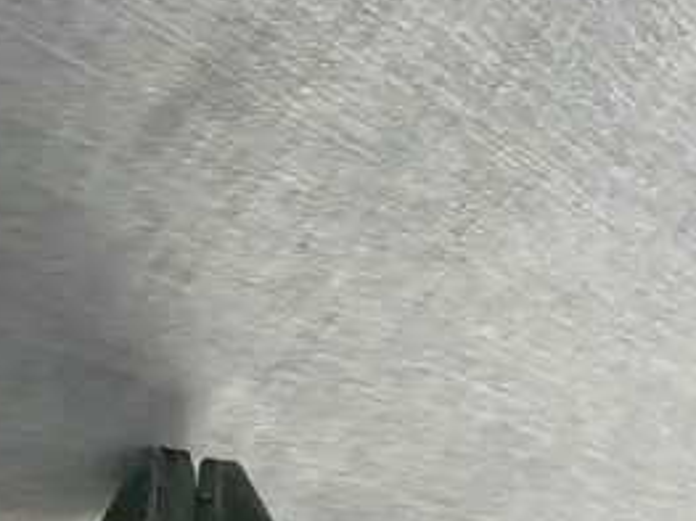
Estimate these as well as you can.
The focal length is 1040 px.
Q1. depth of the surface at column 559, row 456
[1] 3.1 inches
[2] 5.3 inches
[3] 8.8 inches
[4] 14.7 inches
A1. 3

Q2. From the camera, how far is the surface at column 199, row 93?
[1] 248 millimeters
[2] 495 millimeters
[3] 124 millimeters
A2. 3

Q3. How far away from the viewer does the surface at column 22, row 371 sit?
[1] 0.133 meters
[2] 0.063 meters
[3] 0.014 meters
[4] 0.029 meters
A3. 1

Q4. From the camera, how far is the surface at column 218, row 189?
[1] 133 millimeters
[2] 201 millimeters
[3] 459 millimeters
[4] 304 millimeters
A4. 1

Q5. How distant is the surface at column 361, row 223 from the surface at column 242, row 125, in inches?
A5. 1.1 inches.

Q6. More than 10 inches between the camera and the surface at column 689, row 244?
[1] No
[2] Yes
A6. 1

